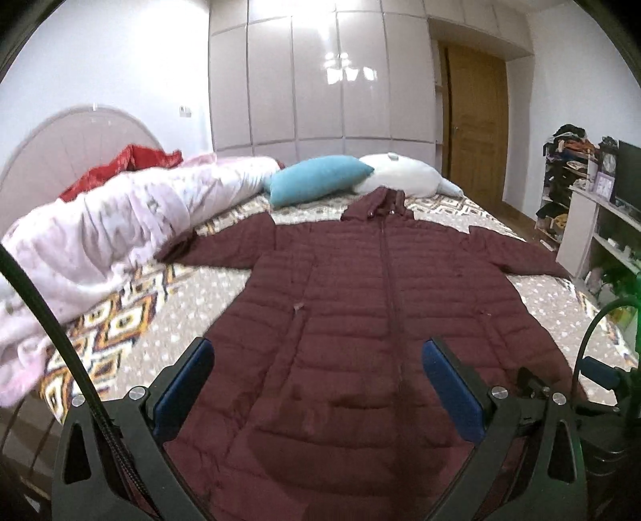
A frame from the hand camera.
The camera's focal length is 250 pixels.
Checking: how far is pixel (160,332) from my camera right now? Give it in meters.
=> Approx. 0.334 m.
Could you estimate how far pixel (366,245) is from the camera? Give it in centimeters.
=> Approx. 53.2 cm.
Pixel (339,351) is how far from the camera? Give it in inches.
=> Approx. 11.2 in.
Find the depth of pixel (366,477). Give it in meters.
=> Approx. 0.146 m.
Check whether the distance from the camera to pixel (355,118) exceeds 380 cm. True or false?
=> False.
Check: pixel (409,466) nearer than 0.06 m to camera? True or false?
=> False.
